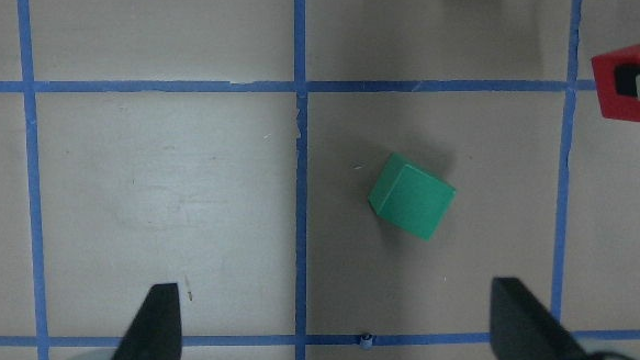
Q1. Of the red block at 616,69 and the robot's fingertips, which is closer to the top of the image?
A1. the red block at 616,69

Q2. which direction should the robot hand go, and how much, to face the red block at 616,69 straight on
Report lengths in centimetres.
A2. right by 21.5 / up by 6.3

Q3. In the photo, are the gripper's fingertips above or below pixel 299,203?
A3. below

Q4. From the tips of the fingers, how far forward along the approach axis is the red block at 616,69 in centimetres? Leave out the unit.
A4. 20.7

